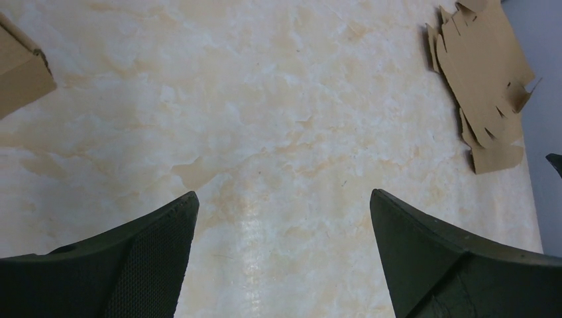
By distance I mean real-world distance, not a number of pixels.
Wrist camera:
As the crow flies, the spot at pixel (252, 235) to the spot at pixel (328, 171) is 12.5 cm.
Measured from the camera, the spot at pixel (328, 171) is 35.7 cm away.
Along the viewing axis, the spot at pixel (379, 50) lies beyond the spot at pixel (252, 235) by 15.0 cm.
The straight-line distance between the spot at pixel (379, 50) and the spot at pixel (407, 60) is 6.7 cm.
The depth of the spot at pixel (41, 120) is 21.8 cm.
The straight-line distance between the spot at pixel (54, 212) and the spot at pixel (41, 120) is 7.1 cm.
From the lens, the spot at pixel (407, 60) is about 47.8 cm away.
The camera depth at the spot at pixel (460, 299) is 7.1 cm.
